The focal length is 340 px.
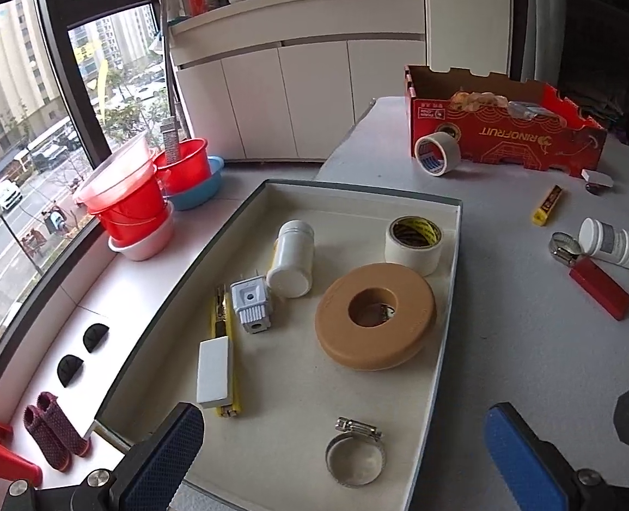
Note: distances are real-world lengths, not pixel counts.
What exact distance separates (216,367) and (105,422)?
9.5 cm

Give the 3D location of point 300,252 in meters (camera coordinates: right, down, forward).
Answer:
(-0.011, -0.002, 0.259)

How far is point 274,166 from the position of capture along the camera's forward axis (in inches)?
64.75

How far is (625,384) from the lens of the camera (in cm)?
16.0

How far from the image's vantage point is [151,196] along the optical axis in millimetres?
1205

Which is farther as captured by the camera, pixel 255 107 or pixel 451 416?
pixel 255 107

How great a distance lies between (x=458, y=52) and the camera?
84.7cm

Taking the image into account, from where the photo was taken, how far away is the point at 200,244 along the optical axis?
4.235ft

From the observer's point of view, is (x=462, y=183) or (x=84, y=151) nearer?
(x=462, y=183)

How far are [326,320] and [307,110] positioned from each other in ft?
4.257

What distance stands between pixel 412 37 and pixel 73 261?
156.9 centimetres

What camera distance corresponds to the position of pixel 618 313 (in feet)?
0.652

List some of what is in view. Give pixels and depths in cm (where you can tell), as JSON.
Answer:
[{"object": "shallow cream tray", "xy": [452, 266]}, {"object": "white bottle", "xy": [292, 259], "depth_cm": 25.1}, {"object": "hose clamp", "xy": [355, 454], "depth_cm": 17.1}, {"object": "grey plug", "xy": [252, 305], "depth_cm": 24.6}, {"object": "white tape roll", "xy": [413, 244]}, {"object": "yellow cutter", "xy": [234, 395], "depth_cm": 20.0}]

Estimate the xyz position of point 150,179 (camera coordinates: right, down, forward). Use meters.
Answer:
(-0.640, -0.316, 1.178)

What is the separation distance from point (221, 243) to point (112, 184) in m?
1.010

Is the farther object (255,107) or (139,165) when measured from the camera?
(255,107)

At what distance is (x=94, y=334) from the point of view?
0.734 metres

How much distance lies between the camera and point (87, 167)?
4.080ft
